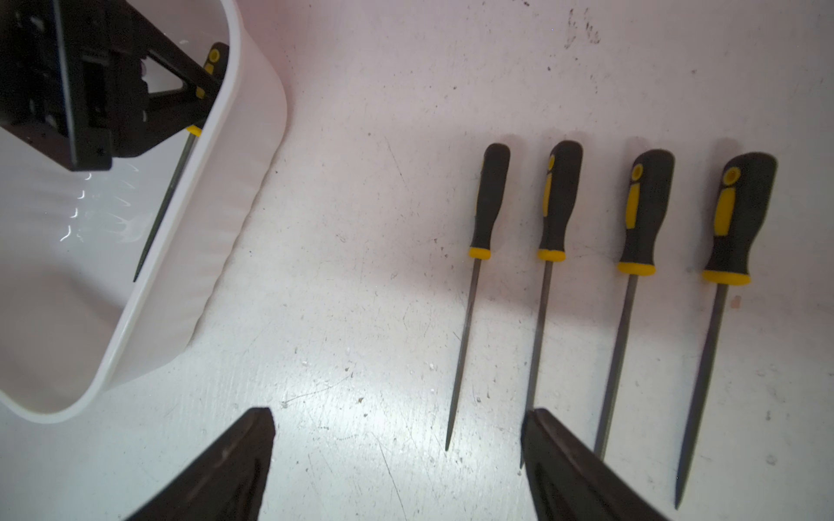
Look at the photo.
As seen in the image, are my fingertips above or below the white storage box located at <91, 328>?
Below.

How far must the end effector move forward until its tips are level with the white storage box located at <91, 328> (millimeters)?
115 millimeters.

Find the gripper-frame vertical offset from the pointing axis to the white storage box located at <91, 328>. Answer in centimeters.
5.7 centimeters down.

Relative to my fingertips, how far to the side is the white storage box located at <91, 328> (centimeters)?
24.3 centimeters left.

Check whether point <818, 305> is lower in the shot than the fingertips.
No.

